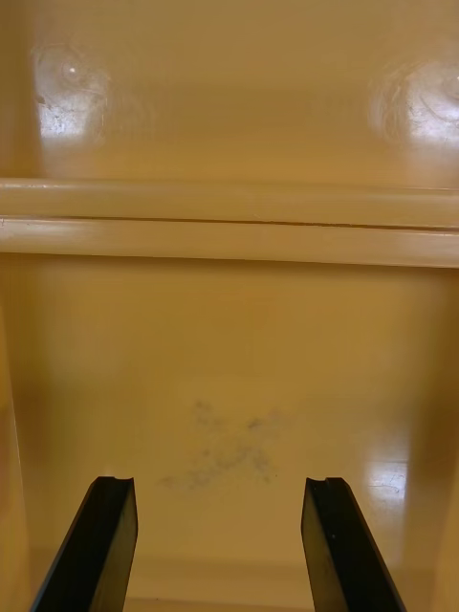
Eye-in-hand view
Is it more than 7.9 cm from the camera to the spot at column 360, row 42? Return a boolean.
true

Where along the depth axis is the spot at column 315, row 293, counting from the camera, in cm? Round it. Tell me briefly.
The camera is 23 cm from the spot at column 315, row 293.

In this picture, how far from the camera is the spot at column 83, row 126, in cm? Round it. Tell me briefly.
About 21 cm from the camera.

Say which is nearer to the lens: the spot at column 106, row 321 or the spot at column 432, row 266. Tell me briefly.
The spot at column 432, row 266 is in front.

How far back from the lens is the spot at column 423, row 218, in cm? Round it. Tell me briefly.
Looks like 15 cm.

